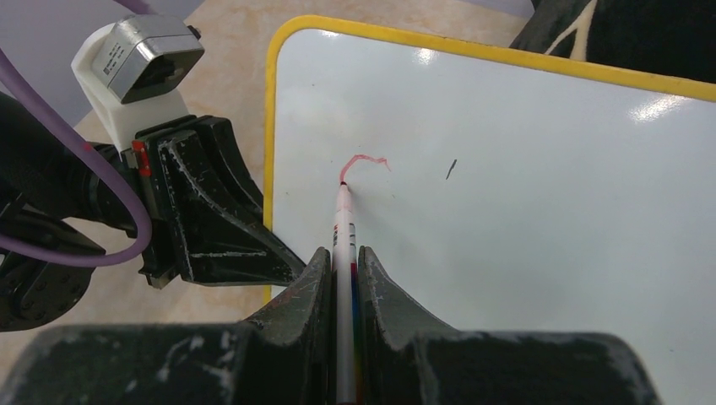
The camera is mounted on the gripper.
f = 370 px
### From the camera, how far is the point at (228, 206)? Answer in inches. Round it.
9

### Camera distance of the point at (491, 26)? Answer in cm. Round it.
49

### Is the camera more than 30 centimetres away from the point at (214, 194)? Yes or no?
no

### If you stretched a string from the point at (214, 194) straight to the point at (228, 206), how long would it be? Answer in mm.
11

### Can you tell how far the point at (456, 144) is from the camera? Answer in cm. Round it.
17

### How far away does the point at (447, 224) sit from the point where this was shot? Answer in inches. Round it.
8

